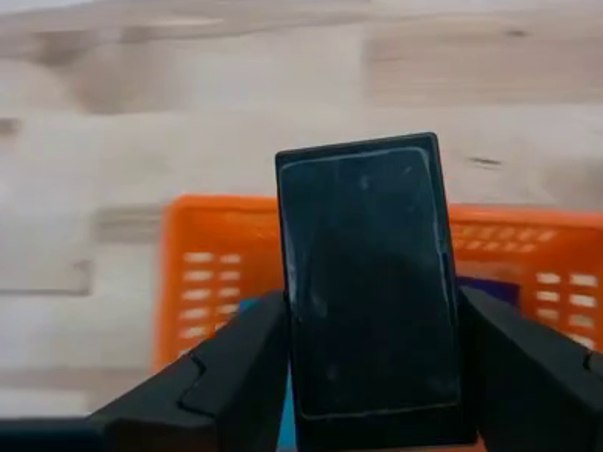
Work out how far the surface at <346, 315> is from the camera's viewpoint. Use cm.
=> About 9.6 cm.
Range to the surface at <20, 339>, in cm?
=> About 25.0 cm.
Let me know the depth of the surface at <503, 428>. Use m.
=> About 0.080 m.
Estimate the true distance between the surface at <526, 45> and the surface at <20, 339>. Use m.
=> About 0.275 m.
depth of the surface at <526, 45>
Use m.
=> About 0.219 m.
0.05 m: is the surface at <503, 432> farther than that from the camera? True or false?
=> True.
